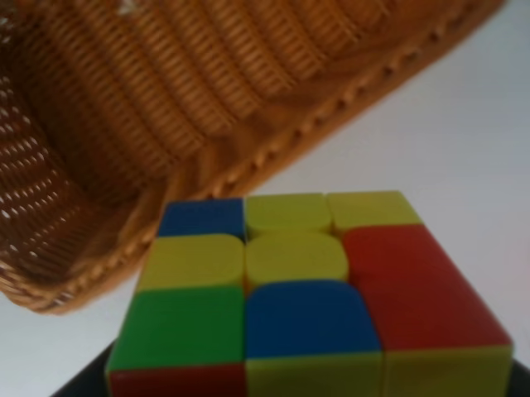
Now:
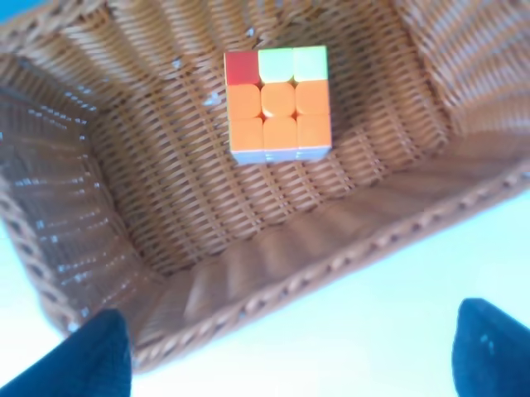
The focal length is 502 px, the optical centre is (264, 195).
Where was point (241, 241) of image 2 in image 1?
[185, 160]
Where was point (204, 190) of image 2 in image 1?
[137, 112]
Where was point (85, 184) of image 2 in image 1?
[8, 121]
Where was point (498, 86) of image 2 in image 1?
out of view
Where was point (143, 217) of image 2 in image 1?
[80, 150]
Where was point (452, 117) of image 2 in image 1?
out of view
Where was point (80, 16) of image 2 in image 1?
out of view
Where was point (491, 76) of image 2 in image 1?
out of view
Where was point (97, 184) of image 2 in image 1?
[24, 121]
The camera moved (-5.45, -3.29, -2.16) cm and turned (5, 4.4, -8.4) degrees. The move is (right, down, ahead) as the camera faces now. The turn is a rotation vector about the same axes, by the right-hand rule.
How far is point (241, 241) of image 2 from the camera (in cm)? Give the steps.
Same point in image 1: (185, 160)
Lens distortion: small
Corrected for the turn = (185, 160) rotated by (-5, -4.4, 8.4) degrees = (148, 189)
Shift in x = 148 - 241 = -93 px
Pixels from centre = 148 - 264 = -116 px
Depth = (focal length * move right - pixels from centre * move ahead) / shift = (502 * (-5.45) - (-116) * (-2.16)) / (-93) = (-2735.9 - 250.56) / (-93) = -2986.46 / (-93) = 32.1 cm
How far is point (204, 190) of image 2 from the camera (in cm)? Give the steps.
Same point in image 1: (137, 112)
Lens distortion: small
Corrected for the turn = (137, 112) rotated by (-5, -4.4, 8.4) degrees = (108, 134)
Shift in x = 108 - 204 = -96 px
Pixels from centre = 108 - 264 = -156 px
Depth = (focal length * move right - pixels from centre * move ahead) / shift = (502 * (-5.45) - (-156) * (-2.16)) / (-96) = (-2735.9 - 336.96) / (-96) = -3072.86 / (-96) = 32.0 cm
